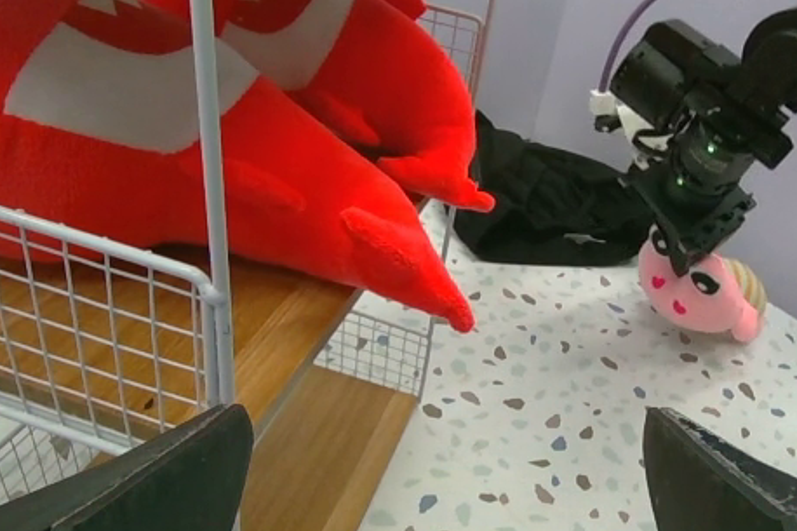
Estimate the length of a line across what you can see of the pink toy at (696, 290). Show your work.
Actual span ≈ 14.2 cm
Opposite edges: (641, 274), (764, 310)
Span in the image = √((764 - 641)² + (310 - 274)²) = 128 px
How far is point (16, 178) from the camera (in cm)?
20.7
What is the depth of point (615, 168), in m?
1.054
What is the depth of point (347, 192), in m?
0.256
